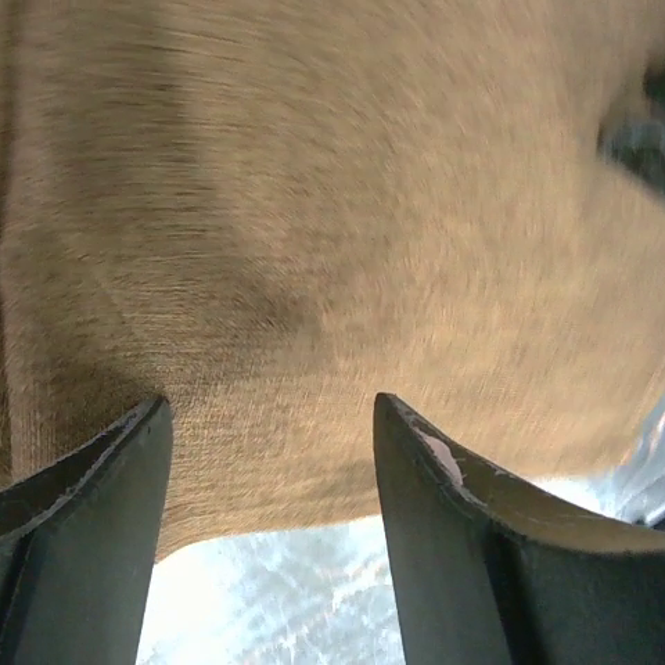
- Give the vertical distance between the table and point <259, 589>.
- Roughly 0.000 meters.
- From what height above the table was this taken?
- Roughly 0.120 meters.
